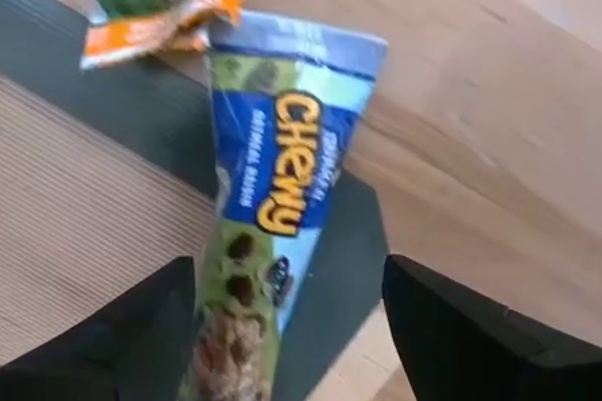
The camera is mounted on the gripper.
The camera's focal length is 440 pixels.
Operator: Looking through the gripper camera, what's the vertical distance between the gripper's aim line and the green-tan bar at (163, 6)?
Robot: 2.4 in up
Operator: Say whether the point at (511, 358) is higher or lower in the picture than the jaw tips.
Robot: Lower
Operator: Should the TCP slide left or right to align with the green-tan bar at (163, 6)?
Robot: Left
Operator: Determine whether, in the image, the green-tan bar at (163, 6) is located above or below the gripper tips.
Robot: Above
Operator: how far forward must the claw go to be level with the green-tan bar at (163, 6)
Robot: Roughly 0.5 in
